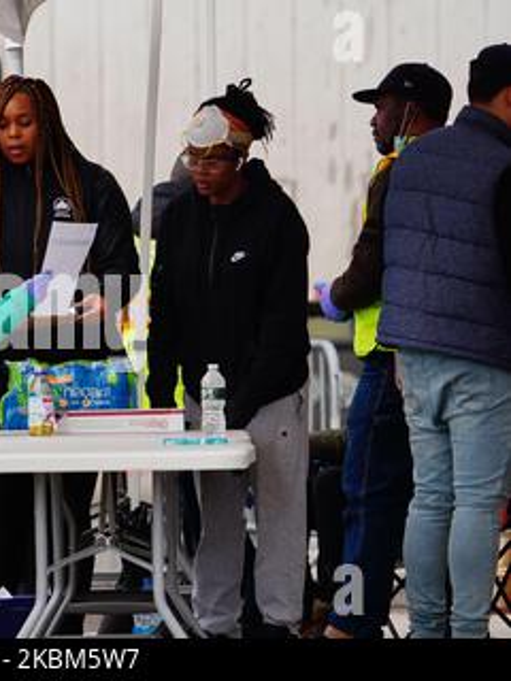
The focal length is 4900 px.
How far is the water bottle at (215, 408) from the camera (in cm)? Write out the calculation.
Endpoints: (213, 363), (213, 443)
Physical size ~ 23.9 cm
Size in the image = 443 - 363 = 80 px
Distance = focal length * physical size / size in the image = 4900 * 23.9 / 80 = 1463.9 cm
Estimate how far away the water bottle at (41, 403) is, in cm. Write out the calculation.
Endpoints: (40, 370), (42, 435)
Physical size ~ 19.8 cm
Size in the image = sqrt((42 - 40)**2 + (435 - 370)**2) = 65 px
Distance = focal length * physical size / size in the image = 4900 * 19.8 / 65 = 1492.6 cm
